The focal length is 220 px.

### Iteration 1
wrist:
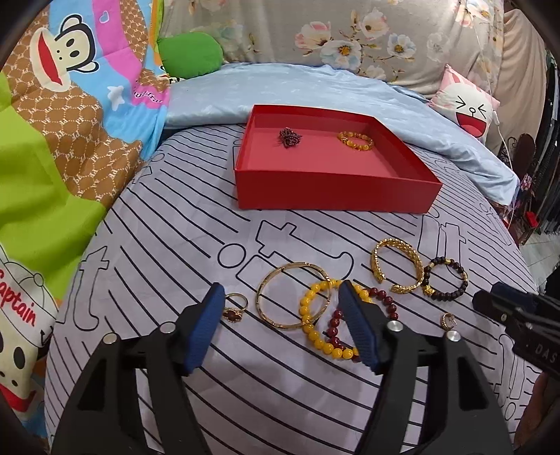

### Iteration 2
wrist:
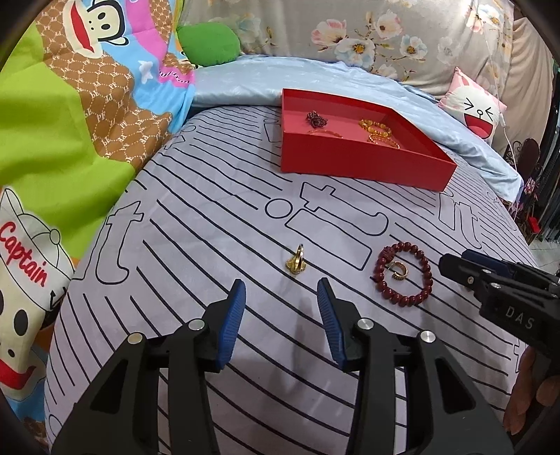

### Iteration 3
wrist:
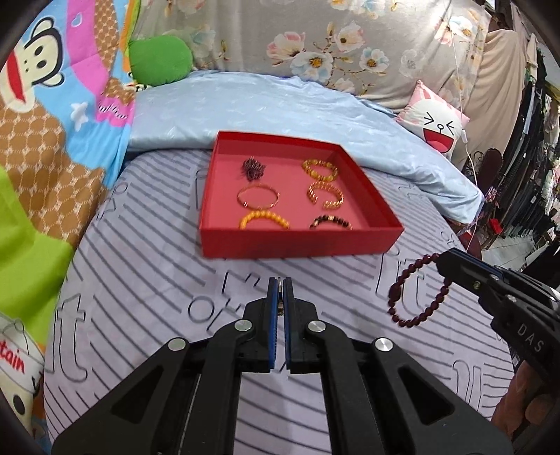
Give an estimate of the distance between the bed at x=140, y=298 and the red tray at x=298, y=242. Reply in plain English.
That's roughly 17.2cm.

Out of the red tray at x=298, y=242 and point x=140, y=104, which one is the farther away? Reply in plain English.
Point x=140, y=104 lies farther out.

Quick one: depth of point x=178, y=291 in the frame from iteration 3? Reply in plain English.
Depth: 19.0cm.

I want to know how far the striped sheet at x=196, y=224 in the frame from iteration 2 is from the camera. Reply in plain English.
That's 17.7cm.

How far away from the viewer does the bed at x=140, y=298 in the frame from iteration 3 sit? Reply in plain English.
Estimated at 17.2cm.

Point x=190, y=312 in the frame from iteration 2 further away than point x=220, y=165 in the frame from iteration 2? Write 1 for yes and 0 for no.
0

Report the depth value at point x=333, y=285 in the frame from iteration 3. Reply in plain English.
Around 22.9cm.

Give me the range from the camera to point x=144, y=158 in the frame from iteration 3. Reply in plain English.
Close to 33.1cm.

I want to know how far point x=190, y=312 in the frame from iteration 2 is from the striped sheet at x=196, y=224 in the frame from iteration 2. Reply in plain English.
About 7.9cm apart.

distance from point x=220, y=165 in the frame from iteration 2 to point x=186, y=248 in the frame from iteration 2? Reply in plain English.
I get 12.0cm.

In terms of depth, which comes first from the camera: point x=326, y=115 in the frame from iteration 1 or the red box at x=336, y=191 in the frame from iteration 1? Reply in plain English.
The red box at x=336, y=191 in the frame from iteration 1 is closer.

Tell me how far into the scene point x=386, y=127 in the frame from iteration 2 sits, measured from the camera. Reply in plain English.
I'd estimate 38.4cm.

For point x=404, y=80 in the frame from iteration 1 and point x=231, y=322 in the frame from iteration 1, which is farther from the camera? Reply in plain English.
Point x=404, y=80 in the frame from iteration 1 is more distant.

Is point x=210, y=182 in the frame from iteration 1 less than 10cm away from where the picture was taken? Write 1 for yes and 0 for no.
0

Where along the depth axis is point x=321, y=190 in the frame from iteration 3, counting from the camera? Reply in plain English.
That's 35.3cm.

